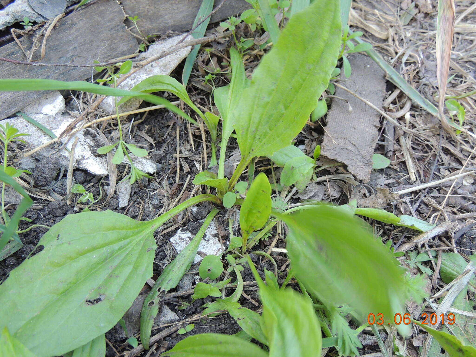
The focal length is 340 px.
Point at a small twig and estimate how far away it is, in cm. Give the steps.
Position in the image: (71, 170)
Endpoints: (68, 205), (76, 136)
Apparent span = sqrt((76 - 68)^2 + (205 - 136)^2) = 69 px
Real span ≈ 4.4 cm
Depth = focal length * real span / apparent span = 340 * 4.4 / 69 = 21.7 cm
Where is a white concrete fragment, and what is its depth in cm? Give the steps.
Position in the image: (83, 145)
Endpoints: (4, 119), (153, 172)
Apparent span = sqrt((153 - 4)^2 + (172 - 119)^2) = 158 px
Real span ≈ 10.3 cm
Depth = focal length * real span / apparent span = 340 * 10.3 / 158 = 22.2 cm
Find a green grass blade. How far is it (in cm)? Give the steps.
Position in the image: (36, 124)
Endpoints: (17, 111), (56, 137)
Apparent span = sqrt((56 - 17)^2 + (137 - 111)^2) = 47 px
Real span ≈ 3.0 cm
Depth = focal length * real span / apparent span = 340 * 3.0 / 47 = 21.7 cm
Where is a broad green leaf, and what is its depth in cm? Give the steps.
Position in the image: (170, 279)
Endpoints: (140, 339), (213, 209)
Apparent span = sqrt((213 - 140)^2 + (339 - 209)^2) = 149 px
Real span ≈ 8.3 cm
Depth = focal length * real span / apparent span = 340 * 8.3 / 149 = 18.9 cm
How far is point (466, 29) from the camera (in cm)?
29.1
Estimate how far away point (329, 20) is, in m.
0.172
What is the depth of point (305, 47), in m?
0.177
